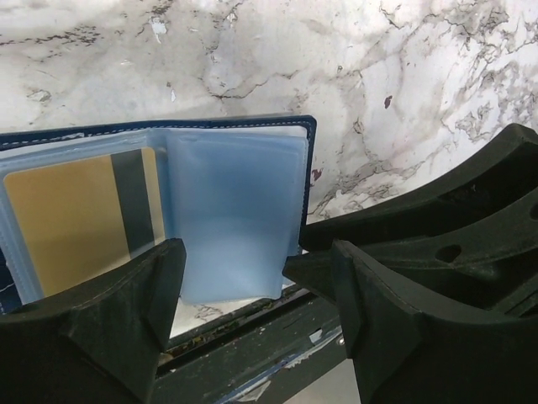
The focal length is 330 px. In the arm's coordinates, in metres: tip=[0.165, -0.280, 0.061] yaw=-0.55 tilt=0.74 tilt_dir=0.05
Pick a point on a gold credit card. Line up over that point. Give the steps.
Gold credit card: at (88, 214)
Spot straight below the gripper: (235, 230)
Offset right in the picture: about -0.059 m
Offset up in the picture: about 0.023 m
Picture right, in the arm's axes = (cos(yaw), sin(yaw)) = (cos(-0.55), sin(-0.55)) = (0.853, -0.523)
Picture up, in the arm's axes = (-sin(yaw), cos(yaw)) = (0.523, 0.853)
Move = offset right * picture right + offset up * picture up = -0.059 * (0.853, -0.523) + 0.023 * (0.523, 0.853) = (-0.038, 0.050) m
New position = tip + move = (0.165, -0.280) + (-0.038, 0.050) = (0.127, -0.230) m
Distance to move = sqrt((-0.038)^2 + 0.050^2) = 0.063 m
Lined up to begin with (within 0.02 m)? 0.063 >= 0.02, so no
